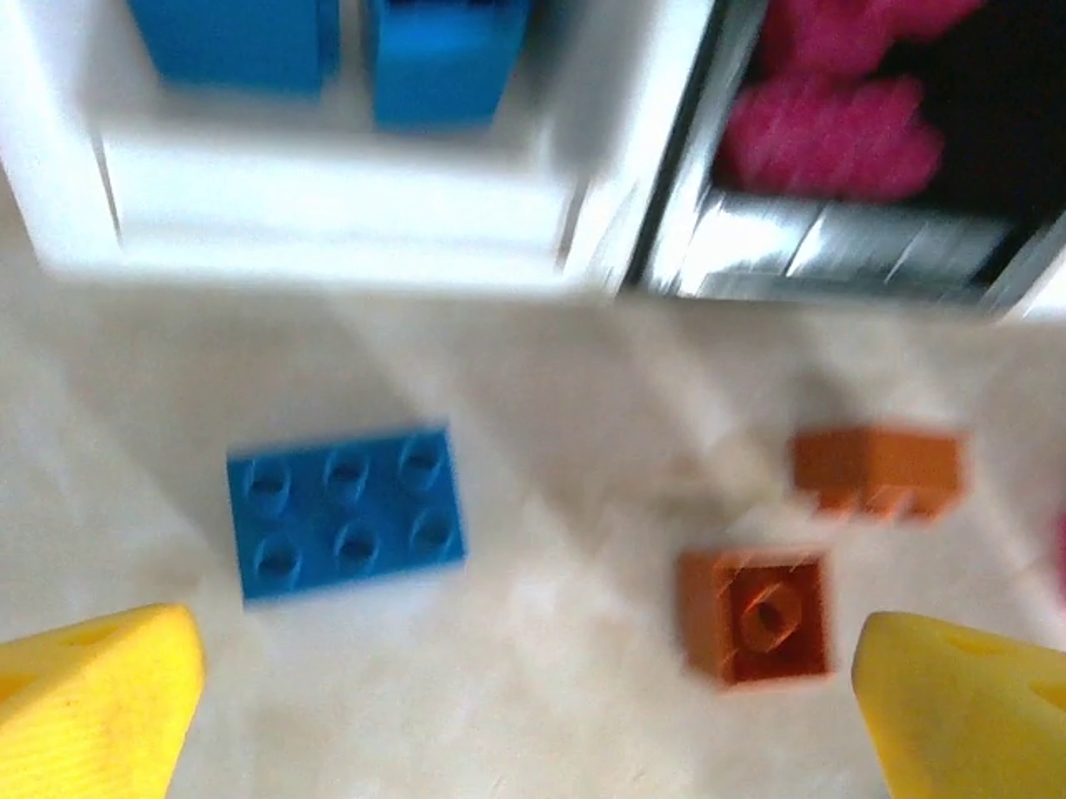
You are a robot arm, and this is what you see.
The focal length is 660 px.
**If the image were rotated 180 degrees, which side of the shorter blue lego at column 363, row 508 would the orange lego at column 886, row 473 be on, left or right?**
left

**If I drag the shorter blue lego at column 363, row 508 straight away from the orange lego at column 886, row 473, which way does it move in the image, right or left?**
left

